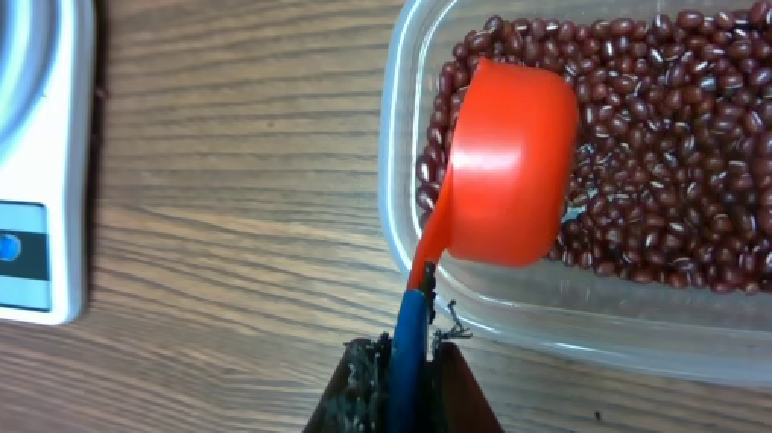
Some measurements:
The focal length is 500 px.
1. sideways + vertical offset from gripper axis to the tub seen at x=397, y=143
Left 0.7 cm, up 2.4 cm
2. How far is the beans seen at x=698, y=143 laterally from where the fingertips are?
Right 9.1 cm
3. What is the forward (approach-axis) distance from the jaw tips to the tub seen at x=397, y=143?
About 6.1 cm
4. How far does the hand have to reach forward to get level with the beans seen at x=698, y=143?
About 8.2 cm
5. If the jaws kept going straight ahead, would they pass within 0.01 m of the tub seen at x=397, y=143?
No
